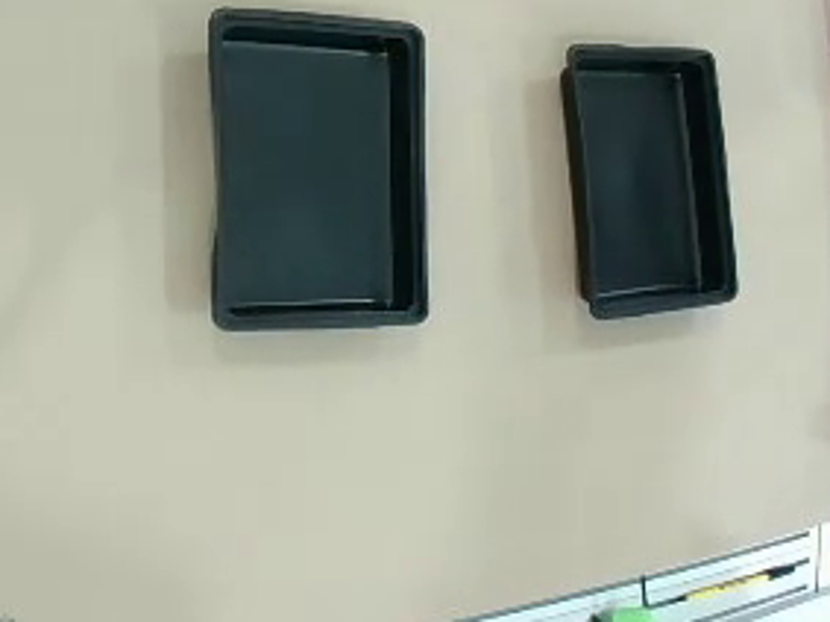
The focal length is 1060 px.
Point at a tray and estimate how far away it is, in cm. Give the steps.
Pixel: (321, 247)
Opposite edges: (217, 170), (423, 165)
Size in the image = √((423 - 217)² + (170 - 165)²) = 206 px
True size ≈ 13.2 cm
Distance = focal length × true size / size in the image = 1060 × 13.2 / 206 = 67.9 cm
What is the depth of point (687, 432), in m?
0.776
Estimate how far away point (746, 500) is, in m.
0.803
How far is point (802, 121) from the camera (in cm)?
81.7
